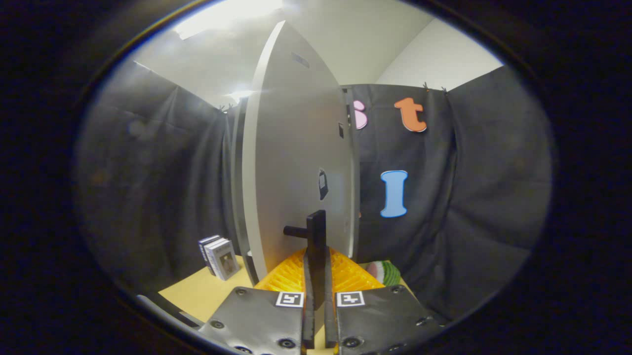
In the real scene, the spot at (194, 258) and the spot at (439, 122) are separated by 1.710 m, point to point.
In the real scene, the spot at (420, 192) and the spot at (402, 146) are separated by 0.284 m, point to point.
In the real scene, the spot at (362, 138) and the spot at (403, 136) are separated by 0.215 m, point to point.
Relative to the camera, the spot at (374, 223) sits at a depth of 0.811 m.
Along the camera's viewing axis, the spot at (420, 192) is 0.716 m out.
